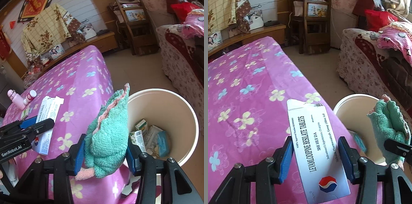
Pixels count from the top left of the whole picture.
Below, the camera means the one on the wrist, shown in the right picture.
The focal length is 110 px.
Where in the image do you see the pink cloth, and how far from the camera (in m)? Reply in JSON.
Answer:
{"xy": [235, 88], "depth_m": 0.266}

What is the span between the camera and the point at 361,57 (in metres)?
0.641

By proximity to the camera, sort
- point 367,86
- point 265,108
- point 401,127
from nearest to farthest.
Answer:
1. point 401,127
2. point 265,108
3. point 367,86

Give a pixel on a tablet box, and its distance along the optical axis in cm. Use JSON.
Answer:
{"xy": [317, 149], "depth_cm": 10.1}

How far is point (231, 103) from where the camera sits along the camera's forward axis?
0.230m

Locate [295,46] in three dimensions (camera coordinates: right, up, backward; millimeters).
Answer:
(-233, 875, -1550)

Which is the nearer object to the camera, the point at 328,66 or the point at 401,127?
the point at 401,127

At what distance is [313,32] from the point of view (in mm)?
1254

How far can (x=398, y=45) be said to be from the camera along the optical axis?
0.347m

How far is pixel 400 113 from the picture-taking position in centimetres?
12.9

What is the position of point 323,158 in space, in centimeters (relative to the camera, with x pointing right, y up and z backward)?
(1.3, -5.5, -9.7)

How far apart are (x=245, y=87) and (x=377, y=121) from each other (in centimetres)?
31.6

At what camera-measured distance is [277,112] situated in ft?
0.708

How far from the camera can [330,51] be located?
145.3 centimetres

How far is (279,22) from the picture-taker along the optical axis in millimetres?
1183

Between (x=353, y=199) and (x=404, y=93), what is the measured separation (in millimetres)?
532

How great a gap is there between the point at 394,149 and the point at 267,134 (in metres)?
0.208

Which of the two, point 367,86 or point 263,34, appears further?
point 263,34

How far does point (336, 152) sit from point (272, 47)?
19.67 inches
